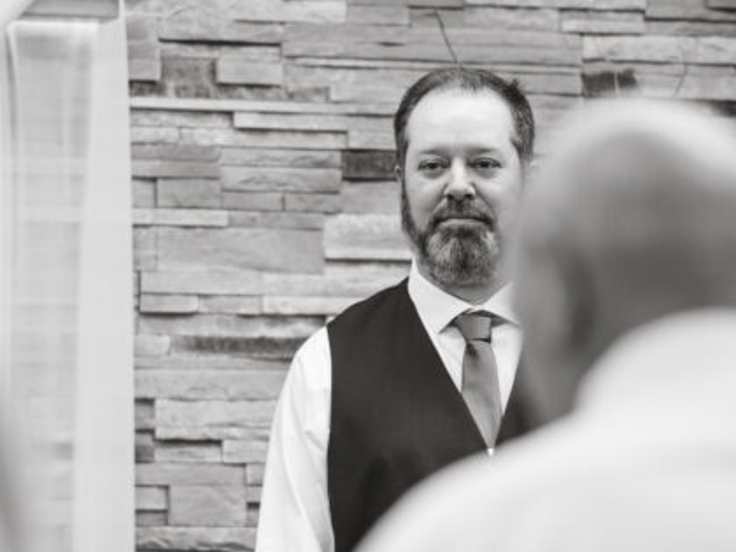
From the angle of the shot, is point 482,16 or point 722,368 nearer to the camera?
point 722,368

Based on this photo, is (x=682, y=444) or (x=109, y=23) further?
(x=109, y=23)

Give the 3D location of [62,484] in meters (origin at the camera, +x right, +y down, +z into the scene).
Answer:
(-0.57, 0.39, 8.42)

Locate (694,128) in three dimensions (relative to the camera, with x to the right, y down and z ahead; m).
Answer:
(0.21, -0.09, 2.85)

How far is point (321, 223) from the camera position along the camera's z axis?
9073 mm

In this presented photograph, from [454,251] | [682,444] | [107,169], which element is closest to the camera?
[682,444]

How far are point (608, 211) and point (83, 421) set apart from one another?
221 inches

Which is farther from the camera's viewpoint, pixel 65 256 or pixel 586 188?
pixel 65 256

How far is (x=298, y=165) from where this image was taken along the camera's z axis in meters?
9.06

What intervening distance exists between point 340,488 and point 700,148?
3.39 meters

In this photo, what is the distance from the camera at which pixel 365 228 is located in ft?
29.9

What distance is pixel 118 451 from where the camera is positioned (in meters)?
8.42

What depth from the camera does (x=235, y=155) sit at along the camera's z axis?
9030mm

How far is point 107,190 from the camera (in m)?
8.40

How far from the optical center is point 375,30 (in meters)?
9.13

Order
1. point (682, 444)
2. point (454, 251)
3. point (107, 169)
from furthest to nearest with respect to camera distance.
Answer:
point (107, 169), point (454, 251), point (682, 444)

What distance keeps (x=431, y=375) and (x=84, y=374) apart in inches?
83.0

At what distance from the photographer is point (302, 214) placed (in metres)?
9.07

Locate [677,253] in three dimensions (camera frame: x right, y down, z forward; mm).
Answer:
(193, -14, 2824)

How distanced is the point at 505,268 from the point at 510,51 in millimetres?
2786

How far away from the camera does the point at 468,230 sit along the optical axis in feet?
20.8

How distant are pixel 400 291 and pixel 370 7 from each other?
2647 mm

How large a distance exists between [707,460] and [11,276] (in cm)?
577
